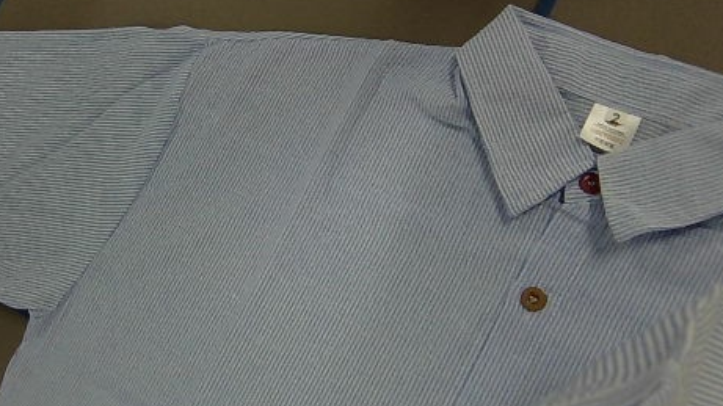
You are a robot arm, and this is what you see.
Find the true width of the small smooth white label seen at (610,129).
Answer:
2.5 cm
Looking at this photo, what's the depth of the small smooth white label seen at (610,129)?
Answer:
40.2 cm
